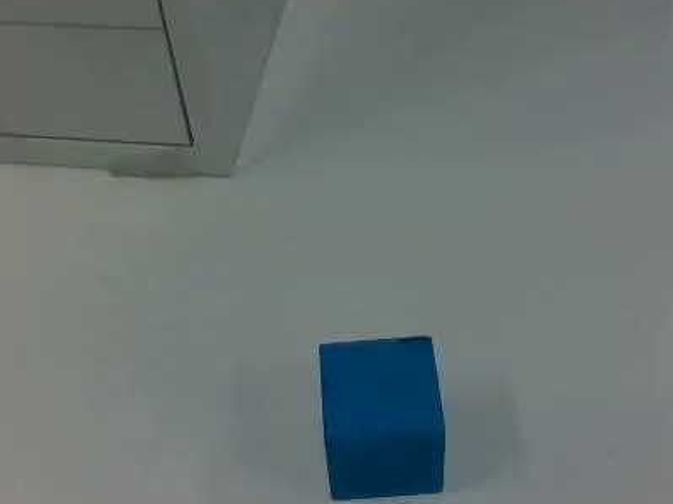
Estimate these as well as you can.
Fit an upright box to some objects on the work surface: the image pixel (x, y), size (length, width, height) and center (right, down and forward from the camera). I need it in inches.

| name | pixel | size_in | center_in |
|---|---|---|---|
| blue cube | [383, 415] | [1.9, 1.9, 1.9] | [0.8, 2.9, 17.1] |

